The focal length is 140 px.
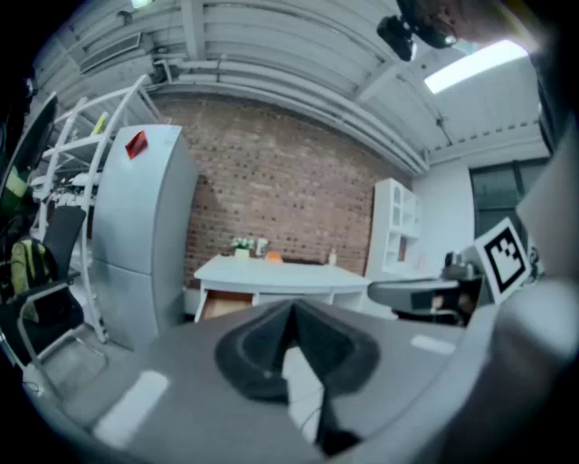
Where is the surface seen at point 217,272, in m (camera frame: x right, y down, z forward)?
(-0.407, 0.226, 0.693)

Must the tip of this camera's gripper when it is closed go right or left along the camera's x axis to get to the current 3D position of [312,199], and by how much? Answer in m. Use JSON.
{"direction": "right", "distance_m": 0.228}

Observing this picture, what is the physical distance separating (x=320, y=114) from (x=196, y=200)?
5.421 feet

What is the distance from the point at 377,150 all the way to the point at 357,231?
1360 mm

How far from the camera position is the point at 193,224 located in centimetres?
107.3

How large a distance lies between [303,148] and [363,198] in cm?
98.9

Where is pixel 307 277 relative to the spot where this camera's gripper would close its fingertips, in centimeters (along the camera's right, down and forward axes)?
(10.5, 25.6, 77.8)

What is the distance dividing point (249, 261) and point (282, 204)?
62.7 centimetres

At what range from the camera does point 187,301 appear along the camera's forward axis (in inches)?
40.25

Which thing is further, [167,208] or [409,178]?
[409,178]

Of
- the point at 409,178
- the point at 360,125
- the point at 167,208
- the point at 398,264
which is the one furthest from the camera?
the point at 409,178

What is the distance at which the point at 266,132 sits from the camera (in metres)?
1.245

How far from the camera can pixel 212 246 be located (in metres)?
1.132

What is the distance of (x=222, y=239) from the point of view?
45.65 inches

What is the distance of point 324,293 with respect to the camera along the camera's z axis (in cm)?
88.8

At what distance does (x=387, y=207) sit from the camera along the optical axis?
143.4 centimetres

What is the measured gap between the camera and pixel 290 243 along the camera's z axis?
1.359 m

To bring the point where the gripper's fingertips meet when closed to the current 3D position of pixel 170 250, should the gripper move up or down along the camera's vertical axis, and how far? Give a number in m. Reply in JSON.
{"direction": "down", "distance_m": 0.074}

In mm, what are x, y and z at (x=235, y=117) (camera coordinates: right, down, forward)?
(-580, -1216, 1137)

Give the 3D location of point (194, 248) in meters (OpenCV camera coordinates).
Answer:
(-0.870, 0.152, 1.079)

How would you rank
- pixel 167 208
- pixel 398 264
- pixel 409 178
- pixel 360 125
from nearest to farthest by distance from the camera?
pixel 167 208 < pixel 360 125 < pixel 398 264 < pixel 409 178

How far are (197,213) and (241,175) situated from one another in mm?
532

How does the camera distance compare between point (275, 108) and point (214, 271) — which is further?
point (275, 108)

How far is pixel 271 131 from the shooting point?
1262 mm

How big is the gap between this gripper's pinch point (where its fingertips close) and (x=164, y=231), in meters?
0.934

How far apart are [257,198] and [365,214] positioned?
1.360 meters
